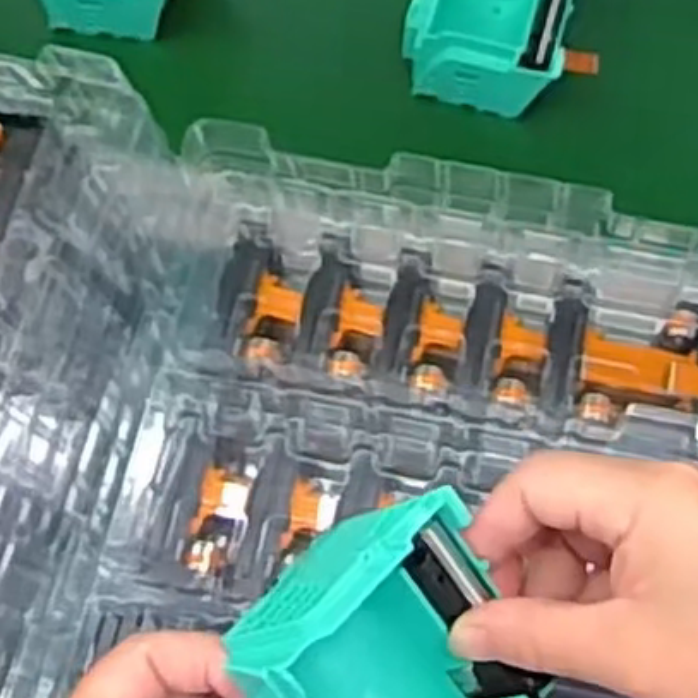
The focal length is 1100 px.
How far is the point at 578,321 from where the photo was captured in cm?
43.1

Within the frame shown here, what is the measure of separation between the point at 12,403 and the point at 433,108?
275mm

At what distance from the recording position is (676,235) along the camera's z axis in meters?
0.426

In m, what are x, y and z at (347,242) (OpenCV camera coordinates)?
(0.000, -0.042, 0.445)

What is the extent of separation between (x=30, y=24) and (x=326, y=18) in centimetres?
14.9

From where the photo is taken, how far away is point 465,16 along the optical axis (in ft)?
1.849

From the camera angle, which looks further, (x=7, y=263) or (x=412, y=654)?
(x=7, y=263)

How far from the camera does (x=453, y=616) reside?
31.1 centimetres

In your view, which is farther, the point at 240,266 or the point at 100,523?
the point at 240,266

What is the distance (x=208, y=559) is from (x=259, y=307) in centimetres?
10.3

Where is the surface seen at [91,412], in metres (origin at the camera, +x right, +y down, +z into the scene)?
(-0.092, 0.024, 0.415)

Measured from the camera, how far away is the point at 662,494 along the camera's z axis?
272 millimetres

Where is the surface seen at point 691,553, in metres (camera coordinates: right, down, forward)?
(0.087, 0.052, 0.267)

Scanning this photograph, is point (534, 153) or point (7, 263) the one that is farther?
point (534, 153)

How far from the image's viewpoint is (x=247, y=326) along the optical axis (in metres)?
0.446

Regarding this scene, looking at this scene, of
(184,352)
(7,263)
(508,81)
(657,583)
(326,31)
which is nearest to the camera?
(657,583)

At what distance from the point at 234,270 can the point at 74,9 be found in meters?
0.198

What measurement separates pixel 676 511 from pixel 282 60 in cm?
38.4

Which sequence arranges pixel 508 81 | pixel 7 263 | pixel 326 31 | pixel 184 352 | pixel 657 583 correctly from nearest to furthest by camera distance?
pixel 657 583 → pixel 7 263 → pixel 184 352 → pixel 508 81 → pixel 326 31

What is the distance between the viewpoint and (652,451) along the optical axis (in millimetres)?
407

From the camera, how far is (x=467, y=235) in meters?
0.430

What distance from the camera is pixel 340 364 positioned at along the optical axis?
1.422ft
